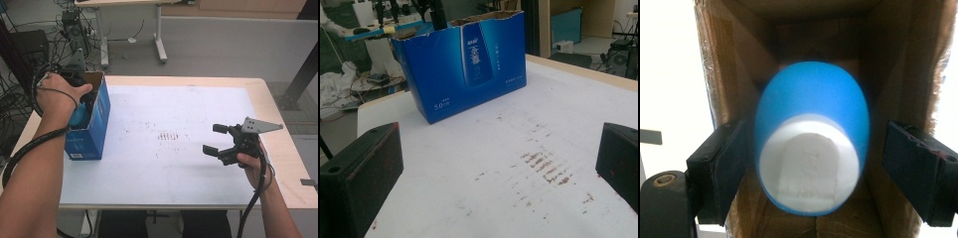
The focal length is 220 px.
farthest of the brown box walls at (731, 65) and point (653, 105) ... Point (653, 105)
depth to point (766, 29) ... 19.4cm
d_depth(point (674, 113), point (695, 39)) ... 4.2cm
